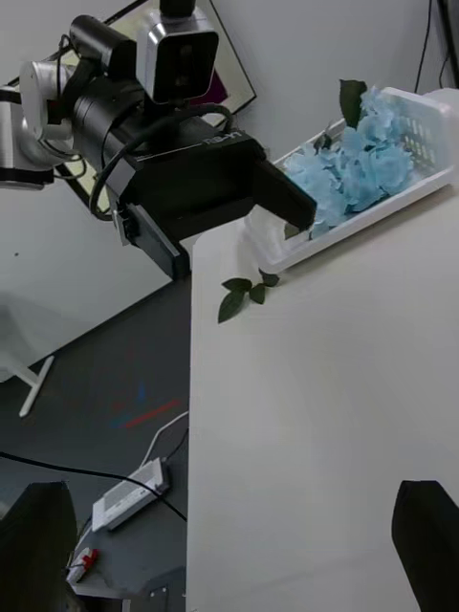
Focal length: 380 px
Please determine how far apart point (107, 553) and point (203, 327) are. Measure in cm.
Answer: Approximately 121.7 cm.
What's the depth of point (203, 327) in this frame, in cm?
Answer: Approximately 72.0 cm.
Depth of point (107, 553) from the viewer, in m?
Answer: Approximately 1.425 m.
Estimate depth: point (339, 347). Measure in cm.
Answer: Approximately 49.7 cm.
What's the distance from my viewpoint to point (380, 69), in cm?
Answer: Approximately 214.1 cm.
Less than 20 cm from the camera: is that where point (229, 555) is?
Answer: No.
